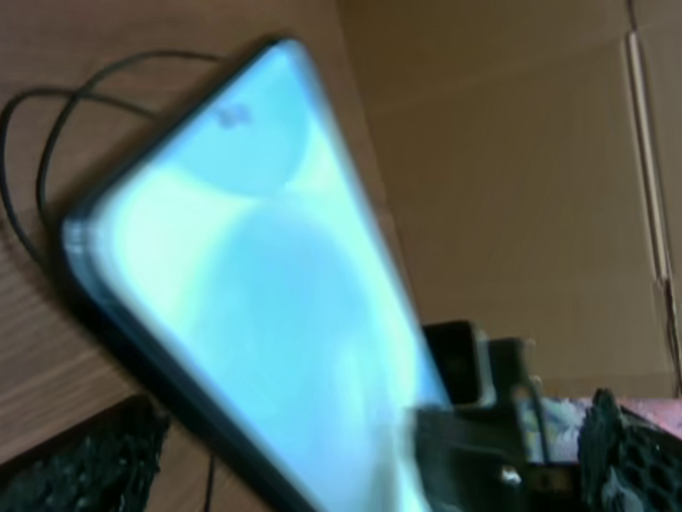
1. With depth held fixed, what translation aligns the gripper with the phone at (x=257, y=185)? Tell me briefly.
Just 20 mm left and 48 mm up.
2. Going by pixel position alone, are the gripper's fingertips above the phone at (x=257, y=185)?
No.
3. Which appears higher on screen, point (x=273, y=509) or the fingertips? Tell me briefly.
In the photo, the fingertips appear higher than point (x=273, y=509).
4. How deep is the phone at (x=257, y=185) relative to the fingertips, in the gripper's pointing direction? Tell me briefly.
The phone at (x=257, y=185) is 6 mm ahead.
